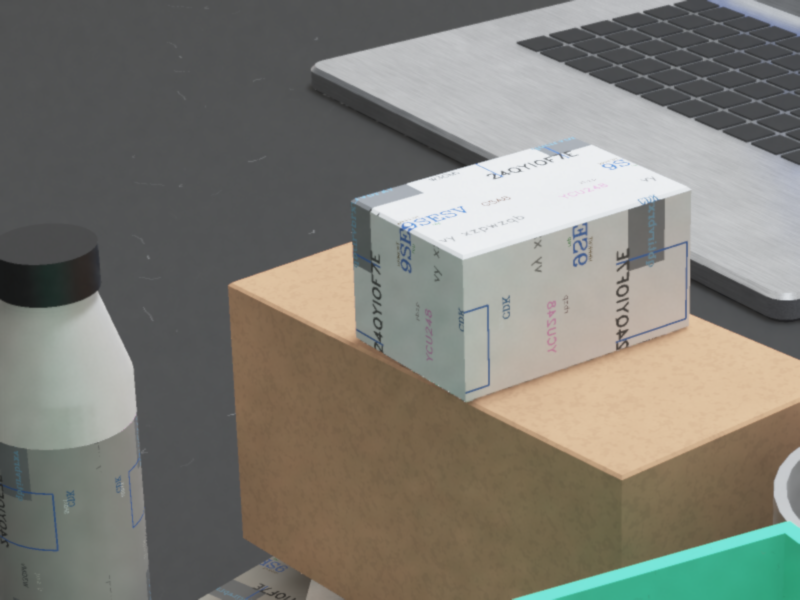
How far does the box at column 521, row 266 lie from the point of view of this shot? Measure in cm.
69.1 cm

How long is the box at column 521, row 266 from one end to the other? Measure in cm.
9.4 cm

